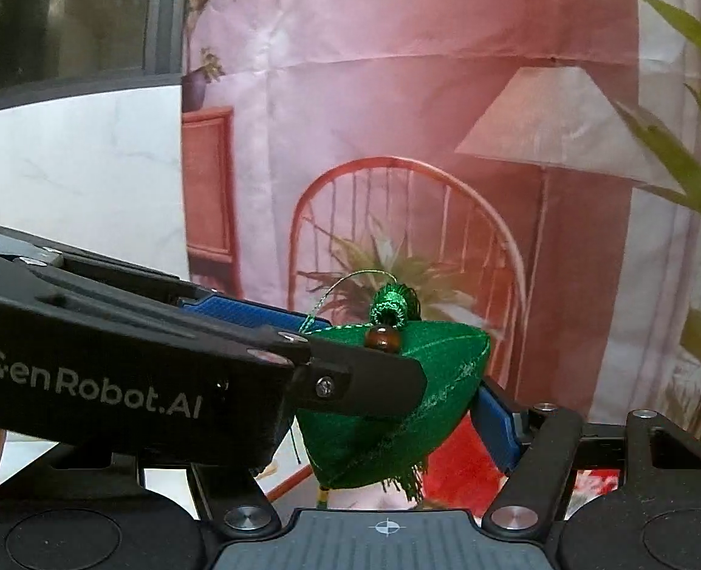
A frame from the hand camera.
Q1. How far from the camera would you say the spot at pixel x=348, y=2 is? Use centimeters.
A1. About 59.0 centimeters.

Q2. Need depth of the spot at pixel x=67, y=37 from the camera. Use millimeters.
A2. It's roughly 999 millimeters from the lens.

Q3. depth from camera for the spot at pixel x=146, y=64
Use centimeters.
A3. Close to 112.0 centimeters.

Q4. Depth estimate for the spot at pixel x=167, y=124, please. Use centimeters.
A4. The depth is 106.2 centimeters.

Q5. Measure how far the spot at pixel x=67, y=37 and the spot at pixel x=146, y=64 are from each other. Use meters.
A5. Best guess: 0.284 meters.

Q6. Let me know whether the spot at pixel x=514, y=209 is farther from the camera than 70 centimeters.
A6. no

